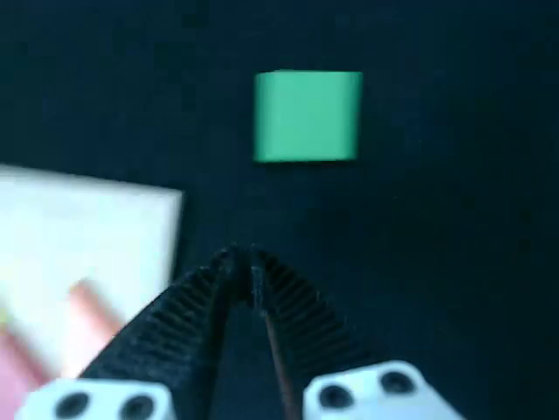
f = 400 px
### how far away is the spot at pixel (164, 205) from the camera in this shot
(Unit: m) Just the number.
0.168

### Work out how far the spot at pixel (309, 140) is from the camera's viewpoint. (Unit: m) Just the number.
0.161

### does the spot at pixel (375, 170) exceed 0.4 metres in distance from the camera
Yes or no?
no

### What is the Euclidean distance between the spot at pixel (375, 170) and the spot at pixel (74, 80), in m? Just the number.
0.133

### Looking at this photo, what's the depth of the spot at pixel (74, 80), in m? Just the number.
0.167

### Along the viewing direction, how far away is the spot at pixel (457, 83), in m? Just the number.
0.171

